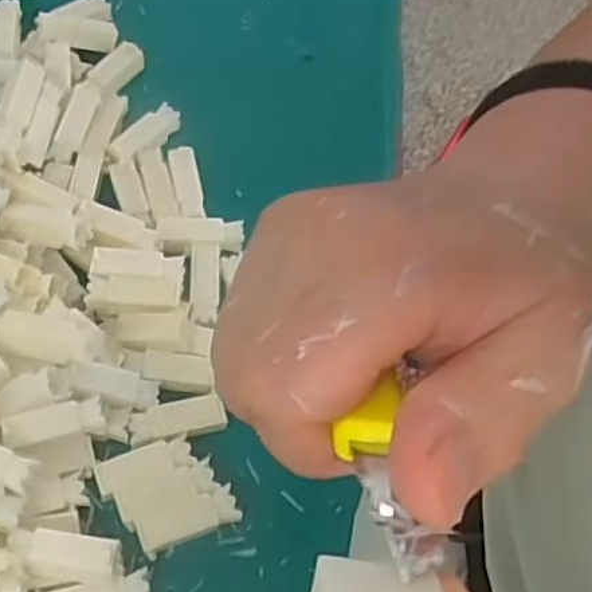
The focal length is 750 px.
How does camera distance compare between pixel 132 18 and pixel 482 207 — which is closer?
pixel 482 207

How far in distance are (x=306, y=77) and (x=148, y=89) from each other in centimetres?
13.2

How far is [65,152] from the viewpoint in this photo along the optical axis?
53.6 centimetres

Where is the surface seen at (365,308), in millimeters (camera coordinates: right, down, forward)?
(13, 2, 153)

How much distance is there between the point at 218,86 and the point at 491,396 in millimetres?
514

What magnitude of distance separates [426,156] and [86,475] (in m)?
1.190

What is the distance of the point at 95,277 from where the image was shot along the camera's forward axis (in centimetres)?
48.1

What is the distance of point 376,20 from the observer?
0.678 m

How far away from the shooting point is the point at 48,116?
529mm

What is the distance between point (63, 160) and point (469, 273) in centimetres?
44.1

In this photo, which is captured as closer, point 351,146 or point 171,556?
point 171,556

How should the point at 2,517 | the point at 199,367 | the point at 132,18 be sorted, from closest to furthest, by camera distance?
the point at 2,517 → the point at 199,367 → the point at 132,18

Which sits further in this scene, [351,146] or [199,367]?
[351,146]

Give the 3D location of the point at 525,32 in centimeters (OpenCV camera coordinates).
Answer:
(46.4, -54.9, 166.4)

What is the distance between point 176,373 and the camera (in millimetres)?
479

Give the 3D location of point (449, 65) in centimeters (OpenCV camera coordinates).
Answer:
(30.2, -47.4, 161.2)

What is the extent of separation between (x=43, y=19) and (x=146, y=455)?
36.4 cm

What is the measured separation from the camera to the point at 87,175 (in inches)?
21.35

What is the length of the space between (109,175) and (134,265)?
0.324ft

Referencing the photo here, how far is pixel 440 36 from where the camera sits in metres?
1.640

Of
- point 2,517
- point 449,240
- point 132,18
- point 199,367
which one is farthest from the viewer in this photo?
point 132,18

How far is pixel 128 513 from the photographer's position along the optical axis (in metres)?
0.435

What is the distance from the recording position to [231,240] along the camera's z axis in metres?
0.531
